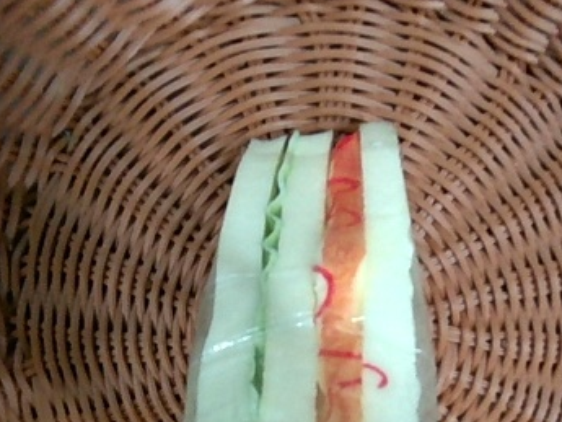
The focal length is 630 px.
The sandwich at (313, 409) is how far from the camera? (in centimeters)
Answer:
13.1 centimeters
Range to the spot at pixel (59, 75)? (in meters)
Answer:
0.209 meters
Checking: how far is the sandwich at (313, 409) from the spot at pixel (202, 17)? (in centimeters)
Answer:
14.1 centimeters
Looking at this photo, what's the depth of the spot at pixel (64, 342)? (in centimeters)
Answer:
21.7 centimeters
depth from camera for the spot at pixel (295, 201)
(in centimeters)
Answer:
17.7 centimeters
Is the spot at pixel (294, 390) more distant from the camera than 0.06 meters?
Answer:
yes
